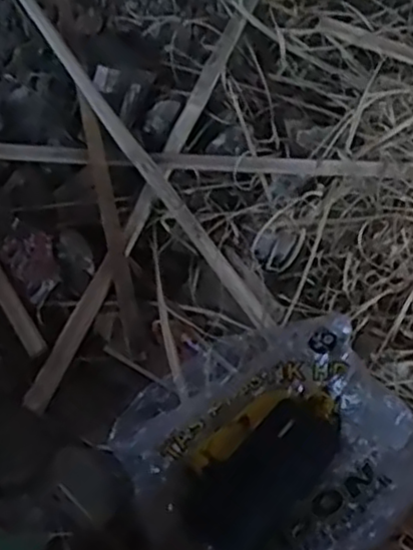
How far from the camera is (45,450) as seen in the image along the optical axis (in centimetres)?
73.5

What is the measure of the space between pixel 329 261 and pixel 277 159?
0.522 feet

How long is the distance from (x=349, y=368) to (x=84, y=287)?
13.33 inches

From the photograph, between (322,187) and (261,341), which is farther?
(322,187)

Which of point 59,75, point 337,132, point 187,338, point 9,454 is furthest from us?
point 59,75

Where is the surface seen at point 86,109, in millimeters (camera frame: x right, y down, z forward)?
(-163, -226, 987)

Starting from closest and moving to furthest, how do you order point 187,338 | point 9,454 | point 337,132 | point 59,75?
point 9,454
point 187,338
point 337,132
point 59,75

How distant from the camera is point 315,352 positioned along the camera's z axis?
0.73m

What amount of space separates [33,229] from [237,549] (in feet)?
1.50

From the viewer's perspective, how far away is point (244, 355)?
75.5cm

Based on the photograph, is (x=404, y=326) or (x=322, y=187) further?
(x=322, y=187)

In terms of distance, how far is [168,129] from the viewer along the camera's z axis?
0.98 m

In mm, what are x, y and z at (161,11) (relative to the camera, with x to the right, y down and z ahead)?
(-71, -422, 1152)

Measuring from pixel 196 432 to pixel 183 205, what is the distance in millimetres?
306

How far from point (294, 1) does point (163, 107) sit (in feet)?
1.01

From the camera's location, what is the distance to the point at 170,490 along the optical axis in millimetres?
690

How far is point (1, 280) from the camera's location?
2.831ft

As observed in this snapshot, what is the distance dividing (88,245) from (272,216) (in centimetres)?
23.3

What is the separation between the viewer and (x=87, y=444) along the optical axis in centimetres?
74.6

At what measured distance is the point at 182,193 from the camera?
92.5cm

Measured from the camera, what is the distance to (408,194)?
856mm

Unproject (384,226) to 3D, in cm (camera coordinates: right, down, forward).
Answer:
(21.8, -5.9, 85.4)

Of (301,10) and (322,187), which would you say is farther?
(301,10)
